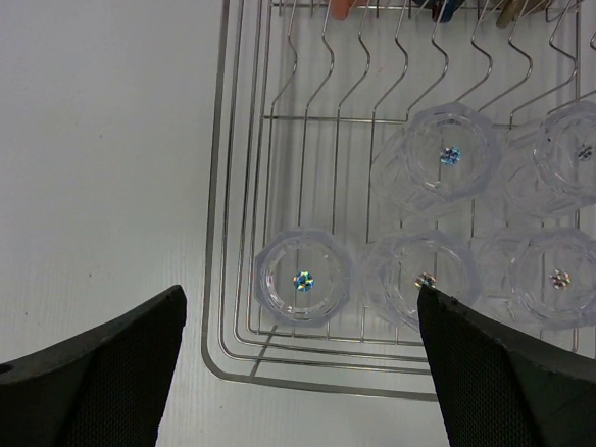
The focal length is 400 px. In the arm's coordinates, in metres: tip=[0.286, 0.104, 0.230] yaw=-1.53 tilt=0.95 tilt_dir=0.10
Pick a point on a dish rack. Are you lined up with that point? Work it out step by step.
Dish rack: pixel (316, 89)
Where the gripper would land, going straight down: (313, 284)
Offset right in the picture ≈ -0.001 m
Offset up in the picture ≈ 0.183 m
Picture right, in the arm's axes = (cos(yaw), sin(yaw)) = (cos(-1.53), sin(-1.53)) = (0.041, -0.999)
Picture up, in the arm's axes = (-sin(yaw), cos(yaw)) = (0.999, 0.041)
Move = offset right · picture right + offset up · picture up = -0.001 · (0.041, -0.999) + 0.183 · (0.999, 0.041) = (0.183, 0.009) m
Goal = tip + move = (0.286, 0.104) + (0.183, 0.009) = (0.469, 0.113) m
Distance to move = √(0.183² + 0.009²) = 0.183 m
Lined up (within 0.02 m)? 0.183 ≥ 0.02, so no
